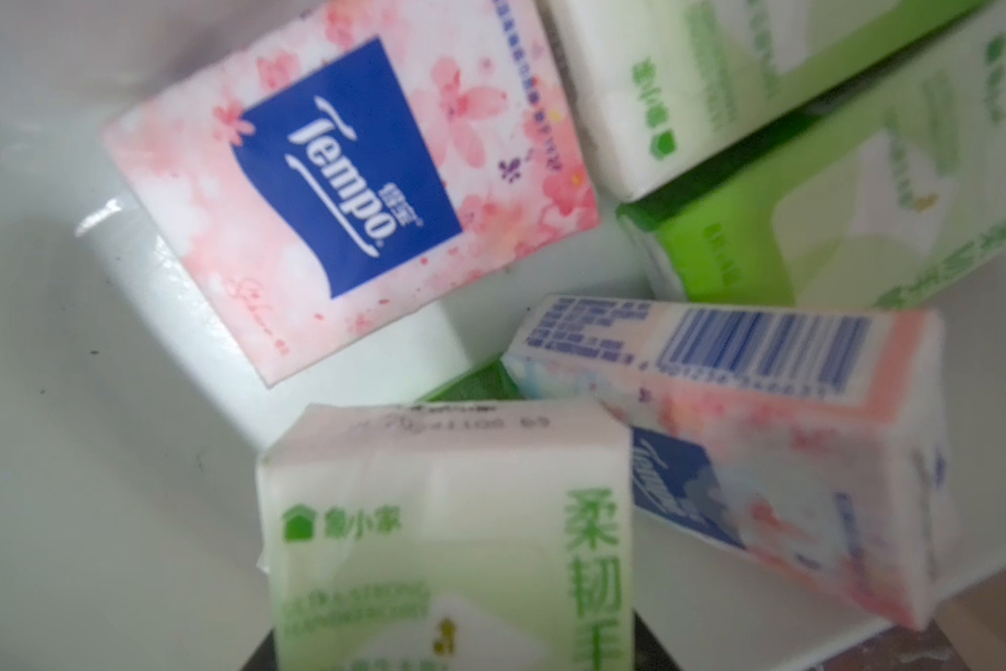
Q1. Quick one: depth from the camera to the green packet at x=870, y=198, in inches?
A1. The depth is 3.9 in.

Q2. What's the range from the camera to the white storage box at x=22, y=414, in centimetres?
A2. It's roughly 11.2 cm from the lens.

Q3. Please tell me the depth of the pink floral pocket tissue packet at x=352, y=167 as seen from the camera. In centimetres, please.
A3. That's 8.7 cm.

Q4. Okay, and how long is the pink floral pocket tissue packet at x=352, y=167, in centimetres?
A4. Around 7.3 cm long.

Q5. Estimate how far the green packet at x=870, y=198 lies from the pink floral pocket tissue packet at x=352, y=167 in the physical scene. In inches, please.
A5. It comes to 4.0 in.

